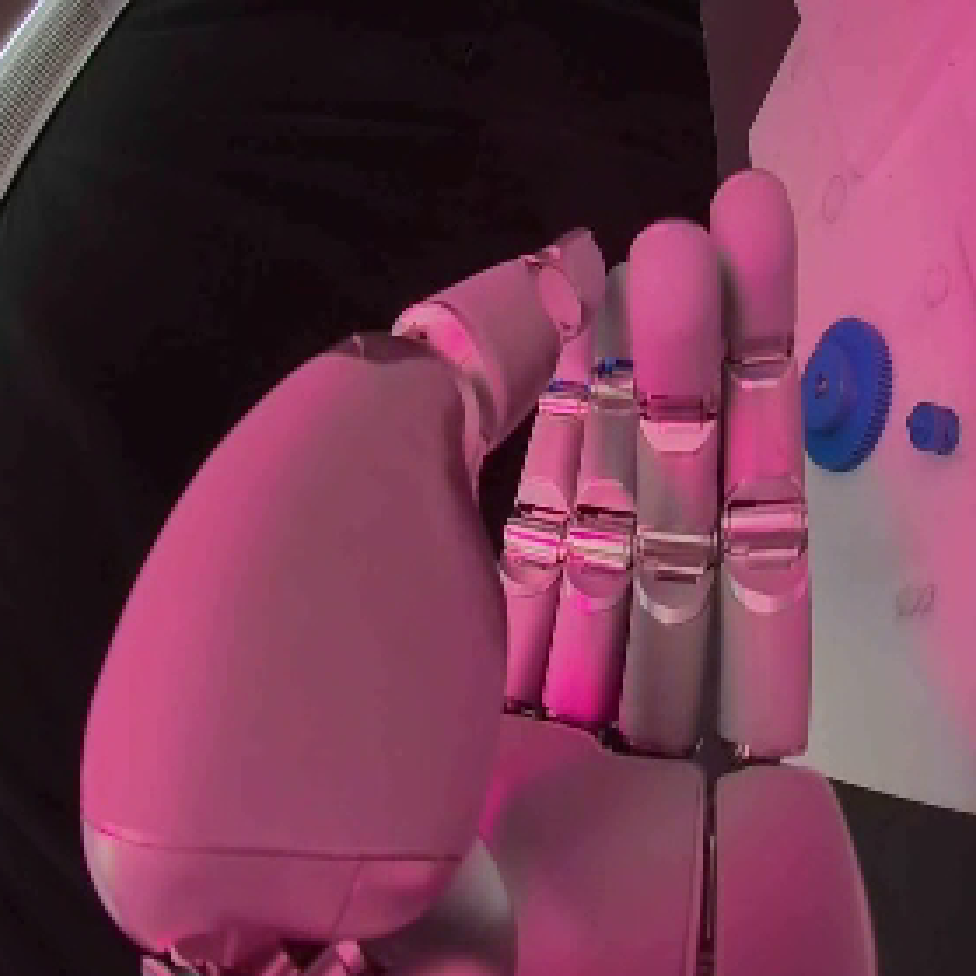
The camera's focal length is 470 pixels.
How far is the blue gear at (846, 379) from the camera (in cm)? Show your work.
Physical span ~ 5.8 cm
Edges: (846, 320), (846, 470)
Span in the image = 470 - 320 = 150 px
Distance = focal length * physical span / span in the image = 470 * 5.8 / 150 = 18.2 cm
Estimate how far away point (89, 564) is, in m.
0.598
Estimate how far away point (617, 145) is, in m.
0.764
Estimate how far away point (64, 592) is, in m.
0.587
